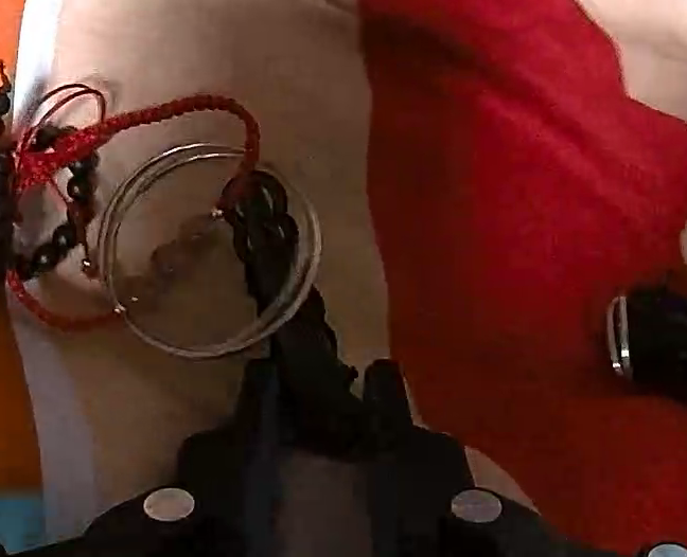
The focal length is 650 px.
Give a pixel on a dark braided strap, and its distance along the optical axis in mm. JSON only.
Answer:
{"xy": [302, 337], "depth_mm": 123}

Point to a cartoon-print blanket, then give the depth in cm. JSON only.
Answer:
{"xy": [503, 137], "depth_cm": 16.3}

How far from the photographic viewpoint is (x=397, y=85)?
6.17 inches

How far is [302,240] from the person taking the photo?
0.430 feet

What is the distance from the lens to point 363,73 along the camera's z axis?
0.154 m

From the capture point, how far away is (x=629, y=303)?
164 millimetres

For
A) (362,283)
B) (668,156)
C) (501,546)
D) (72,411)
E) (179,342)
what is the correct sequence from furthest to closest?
(668,156) > (362,283) > (179,342) > (72,411) > (501,546)

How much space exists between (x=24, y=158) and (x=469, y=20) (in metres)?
0.119

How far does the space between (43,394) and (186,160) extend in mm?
62

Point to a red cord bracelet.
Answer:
(143, 125)

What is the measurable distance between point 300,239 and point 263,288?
0.013 metres

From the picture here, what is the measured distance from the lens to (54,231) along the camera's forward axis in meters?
0.125

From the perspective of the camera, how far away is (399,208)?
0.154m

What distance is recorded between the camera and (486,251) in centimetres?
15.9

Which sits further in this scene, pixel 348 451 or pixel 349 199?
pixel 349 199

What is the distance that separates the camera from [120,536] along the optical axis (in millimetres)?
69

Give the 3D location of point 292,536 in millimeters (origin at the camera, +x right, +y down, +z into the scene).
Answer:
(-8, 41, 98)

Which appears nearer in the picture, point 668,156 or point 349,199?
point 349,199

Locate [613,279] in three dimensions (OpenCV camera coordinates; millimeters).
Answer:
(74, 1, 168)
